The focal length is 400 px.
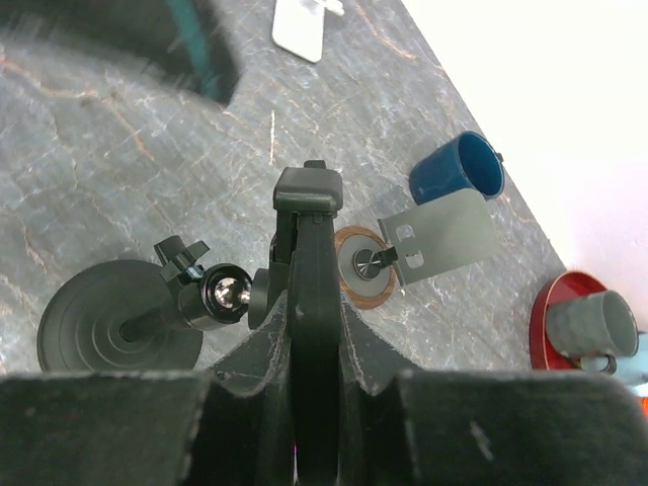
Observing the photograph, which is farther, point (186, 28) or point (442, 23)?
point (442, 23)

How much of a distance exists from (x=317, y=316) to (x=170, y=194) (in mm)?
298

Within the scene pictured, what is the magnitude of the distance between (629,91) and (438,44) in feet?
0.94

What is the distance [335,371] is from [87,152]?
0.33 m

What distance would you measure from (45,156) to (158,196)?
88 millimetres

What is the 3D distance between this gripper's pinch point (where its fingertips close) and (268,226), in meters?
0.26

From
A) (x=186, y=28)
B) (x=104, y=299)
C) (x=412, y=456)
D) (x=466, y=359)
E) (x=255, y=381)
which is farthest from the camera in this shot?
(x=466, y=359)

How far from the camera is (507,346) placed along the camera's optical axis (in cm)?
53.5

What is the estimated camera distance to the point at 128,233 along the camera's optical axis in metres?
0.33

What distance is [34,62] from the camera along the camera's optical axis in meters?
0.33

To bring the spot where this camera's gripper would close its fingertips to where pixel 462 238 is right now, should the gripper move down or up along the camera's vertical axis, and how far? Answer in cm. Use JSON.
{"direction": "up", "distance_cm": 2.6}

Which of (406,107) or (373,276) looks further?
(406,107)

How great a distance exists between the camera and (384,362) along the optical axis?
0.08 meters

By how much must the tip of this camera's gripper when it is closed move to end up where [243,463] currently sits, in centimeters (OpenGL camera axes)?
(-0.9, -1.0, 9.4)

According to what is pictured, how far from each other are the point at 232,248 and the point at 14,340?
174 mm

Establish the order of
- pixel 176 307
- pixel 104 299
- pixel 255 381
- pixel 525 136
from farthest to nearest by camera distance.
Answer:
pixel 525 136
pixel 104 299
pixel 176 307
pixel 255 381

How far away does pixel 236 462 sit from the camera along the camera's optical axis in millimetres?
52

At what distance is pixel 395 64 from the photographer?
59.0 centimetres

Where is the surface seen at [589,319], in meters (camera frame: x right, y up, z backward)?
(0.360, -0.102, -0.527)

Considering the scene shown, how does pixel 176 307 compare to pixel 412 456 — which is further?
pixel 176 307

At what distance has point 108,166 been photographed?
1.092 feet

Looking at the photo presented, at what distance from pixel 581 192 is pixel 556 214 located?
5.4 cm

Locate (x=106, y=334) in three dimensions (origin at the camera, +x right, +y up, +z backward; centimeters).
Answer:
(-15.2, -6.4, -27.7)

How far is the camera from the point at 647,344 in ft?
1.76

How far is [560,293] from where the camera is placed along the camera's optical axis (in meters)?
0.62

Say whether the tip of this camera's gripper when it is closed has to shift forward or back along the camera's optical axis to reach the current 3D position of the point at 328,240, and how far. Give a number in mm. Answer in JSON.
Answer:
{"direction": "back", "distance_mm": 26}

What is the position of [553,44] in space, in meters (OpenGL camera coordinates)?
(0.338, 0.292, -0.572)
